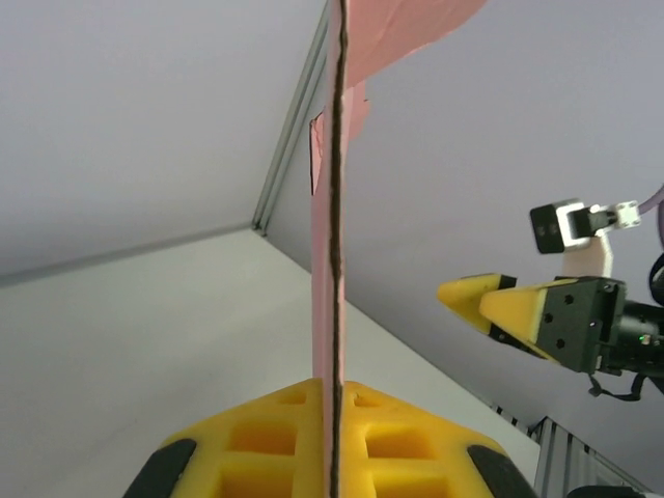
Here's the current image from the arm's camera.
Quick one: depth of pixel (x=603, y=351)?
Answer:
Around 28.3 cm.
I'd like to know which is nearer the camera: pixel (x=256, y=447) or pixel (x=100, y=39).
Answer:
Pixel (x=256, y=447) is closer.
How far from the camera would you say pixel (x=520, y=80) is?
Answer:
The depth is 62.6 cm.
What depth does the camera see pixel (x=274, y=330) at?
Answer:
The camera is 68.3 cm from pixel (x=274, y=330).
